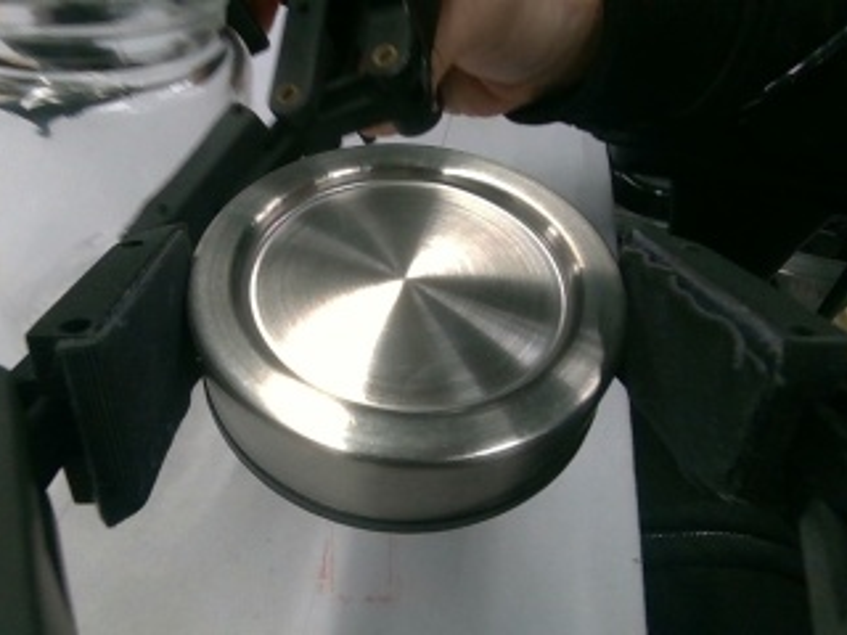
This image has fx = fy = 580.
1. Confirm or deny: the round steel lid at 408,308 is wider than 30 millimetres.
Yes
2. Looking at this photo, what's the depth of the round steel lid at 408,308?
9.1 centimetres
